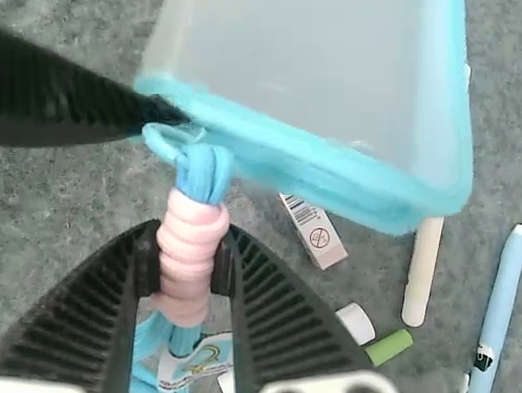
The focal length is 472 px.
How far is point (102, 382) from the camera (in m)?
0.080
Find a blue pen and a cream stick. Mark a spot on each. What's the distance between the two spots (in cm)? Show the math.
Blue pen: at (499, 298), depth ≈ 26.3 cm
Cream stick: at (423, 272), depth ≈ 25.7 cm
Difference across the image ≈ 4.7 cm
Depth difference = 26.3 − 25.7 = 0.6 cm
Total distance = √(difference across the image² + depth difference²) = √(4.7² + 0.6²) = 4.7 cm
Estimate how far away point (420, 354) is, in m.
0.259
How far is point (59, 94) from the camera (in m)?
0.124
